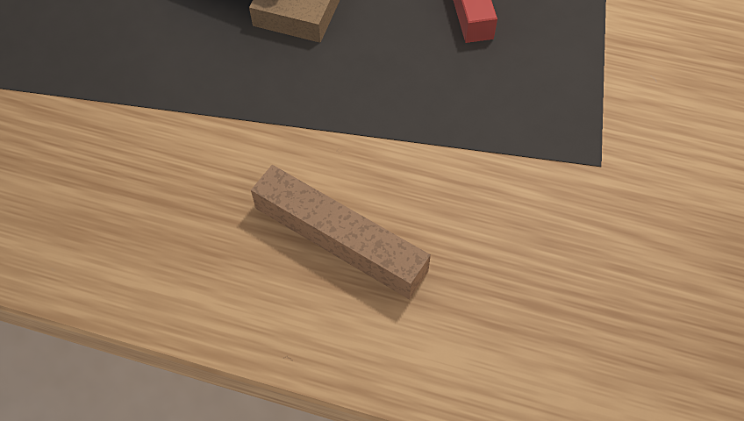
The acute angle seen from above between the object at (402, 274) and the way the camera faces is 56°.
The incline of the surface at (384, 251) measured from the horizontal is 0°.
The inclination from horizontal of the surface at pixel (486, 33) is 90°.
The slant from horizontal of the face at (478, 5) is 0°.
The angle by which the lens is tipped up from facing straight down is 29°.
